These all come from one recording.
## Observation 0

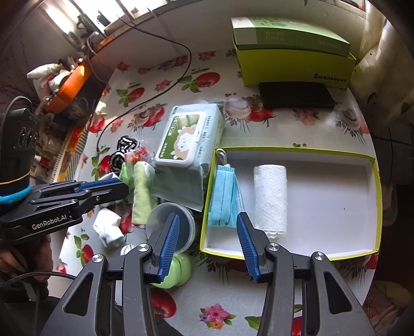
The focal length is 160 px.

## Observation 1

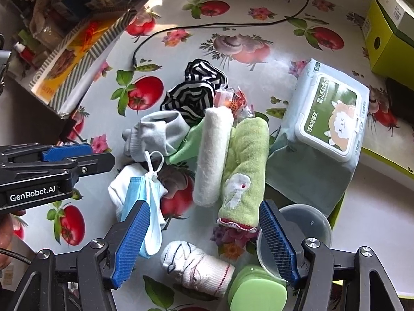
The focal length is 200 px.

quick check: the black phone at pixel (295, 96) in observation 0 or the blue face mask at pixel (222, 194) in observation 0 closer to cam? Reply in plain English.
For the black phone at pixel (295, 96) in observation 0 versus the blue face mask at pixel (222, 194) in observation 0, closer to the camera is the blue face mask.
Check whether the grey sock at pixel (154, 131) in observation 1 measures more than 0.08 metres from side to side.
No
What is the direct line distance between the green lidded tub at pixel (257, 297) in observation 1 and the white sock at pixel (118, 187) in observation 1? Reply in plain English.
The green lidded tub at pixel (257, 297) in observation 1 and the white sock at pixel (118, 187) in observation 1 sit about 0.194 metres from each other.
